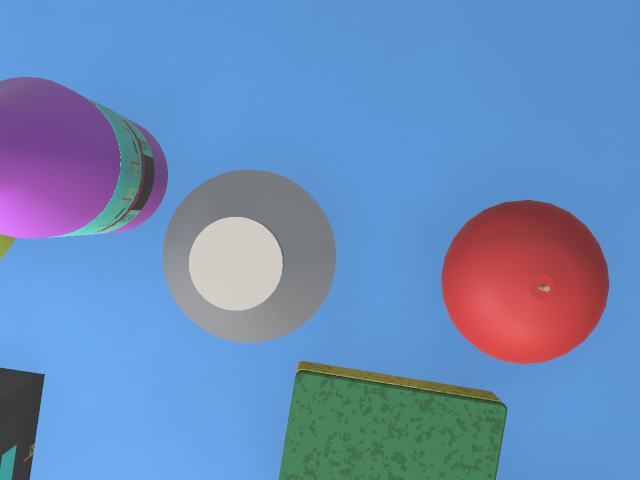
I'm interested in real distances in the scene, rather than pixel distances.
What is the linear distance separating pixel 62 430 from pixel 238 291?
0.234m

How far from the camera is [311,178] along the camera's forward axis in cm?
48.7

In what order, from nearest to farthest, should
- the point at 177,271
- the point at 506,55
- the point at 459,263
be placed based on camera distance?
the point at 177,271 < the point at 459,263 < the point at 506,55

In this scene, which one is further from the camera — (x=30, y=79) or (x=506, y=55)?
(x=506, y=55)

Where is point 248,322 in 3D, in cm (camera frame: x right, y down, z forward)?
(-2.6, 3.0, 33.9)

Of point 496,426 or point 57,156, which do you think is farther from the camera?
point 496,426

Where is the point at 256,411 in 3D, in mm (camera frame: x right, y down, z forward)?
(-33, 89, 489)

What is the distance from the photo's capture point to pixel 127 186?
0.391 meters

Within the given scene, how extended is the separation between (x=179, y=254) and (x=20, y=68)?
0.662 ft

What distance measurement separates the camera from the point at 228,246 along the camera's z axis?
0.983ft

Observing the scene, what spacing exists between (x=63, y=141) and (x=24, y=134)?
0.083ft

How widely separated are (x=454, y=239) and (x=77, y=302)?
19.7cm

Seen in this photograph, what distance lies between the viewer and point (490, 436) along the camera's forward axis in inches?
17.88

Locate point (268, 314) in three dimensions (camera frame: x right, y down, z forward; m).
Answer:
(-0.018, 0.027, 0.336)

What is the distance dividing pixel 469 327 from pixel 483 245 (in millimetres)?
39

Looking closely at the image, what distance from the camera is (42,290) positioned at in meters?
0.488

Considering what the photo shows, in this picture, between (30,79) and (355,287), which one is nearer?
(30,79)

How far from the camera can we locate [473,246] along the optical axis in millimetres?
430

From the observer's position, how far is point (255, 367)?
19.25 inches

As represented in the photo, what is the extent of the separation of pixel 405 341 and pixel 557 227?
0.107m

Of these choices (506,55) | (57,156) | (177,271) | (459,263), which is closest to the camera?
(57,156)

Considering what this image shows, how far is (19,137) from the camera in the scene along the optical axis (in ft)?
0.963

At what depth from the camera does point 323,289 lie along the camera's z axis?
0.353 meters
